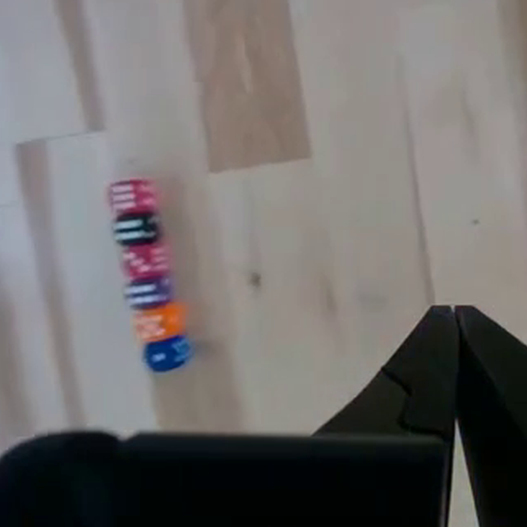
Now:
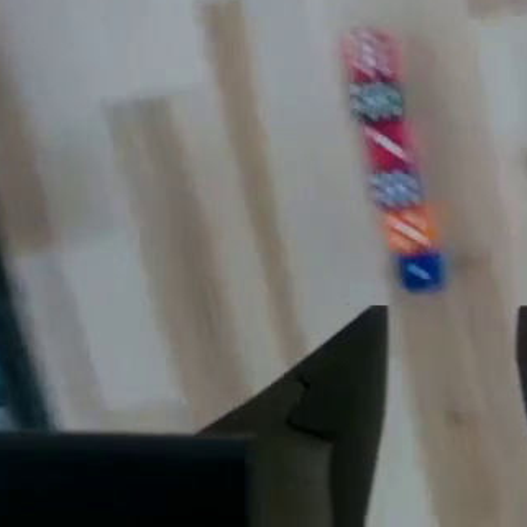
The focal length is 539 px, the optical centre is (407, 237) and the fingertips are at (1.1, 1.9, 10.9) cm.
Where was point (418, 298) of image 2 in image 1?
[168, 377]
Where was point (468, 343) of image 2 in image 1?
[208, 413]
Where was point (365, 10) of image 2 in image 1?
[135, 160]
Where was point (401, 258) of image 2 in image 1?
[149, 347]
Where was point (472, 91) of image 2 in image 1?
[211, 224]
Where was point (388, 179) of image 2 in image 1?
[143, 286]
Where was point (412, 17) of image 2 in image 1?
[169, 168]
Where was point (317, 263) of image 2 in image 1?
[96, 345]
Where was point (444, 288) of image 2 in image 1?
[188, 370]
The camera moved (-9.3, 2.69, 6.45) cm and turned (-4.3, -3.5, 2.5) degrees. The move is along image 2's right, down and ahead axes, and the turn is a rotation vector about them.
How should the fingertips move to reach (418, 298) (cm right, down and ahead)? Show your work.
In image 1: (168, 377)
Lens distortion: small
With the camera's turn undone = (168, 377) rotated by (4.3, 3.5, -2.5) degrees = (215, 341)
Parallax in x = 215 - 418 = -203 px
Pixels from centre = 215 - 407 = -192 px
Depth = (focal length × move right - pixels from centre × move ahead) / parallax = (539 × (-9.3) - (-192) × 6.45) / (-203) = (-5012.7 - (-1238.4)) / (-203) = -3774.3 / (-203) = 18.6 cm
Right of the camera = (x - centre x) × depth / focal length = (418 - 407) × 18.6 / 539 = 0.4 cm
Down from the camera = (y - centre y) × depth / focal length = (298 - 237) × 18.6 / 539 = 2.1 cm
Offset = (right, down, depth) - fingertips = (0.4, 2.1, 18.6) - (1.1, 1.9, 10.9) = (-0.7, 0.2, 7.7) cm
Between the fingers? no
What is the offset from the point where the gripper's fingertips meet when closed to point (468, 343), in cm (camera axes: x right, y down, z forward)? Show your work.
In image 1: (208, 413)
Lens distortion: small
With the camera's turn undone = (208, 413) rotated by (4.3, 3.5, -2.5) degrees = (255, 374)
Parallax in x = 255 - 468 = -213 px
Pixels from centre = 255 - 407 = -152 px
Depth = (focal length × move right - pixels from centre × move ahead) / parallax = (539 × (-9.3) - (-152) × 6.45) / (-213) = (-5012.7 - (-980.4)) / (-213) = -4032.3 / (-213) = 18.9 cm
Right of the camera = (x - centre x) × depth / focal length = (468 - 407) × 18.9 / 539 = 2.1 cm
Down from the camera = (y - centre y) × depth / focal length = (343 - 237) × 18.9 / 539 = 3.7 cm
Offset = (right, down, depth) - fingertips = (2.1, 3.7, 18.9) - (1.1, 1.9, 10.9) = (1.0, 1.8, 8.0) cm
Between the fingers? no
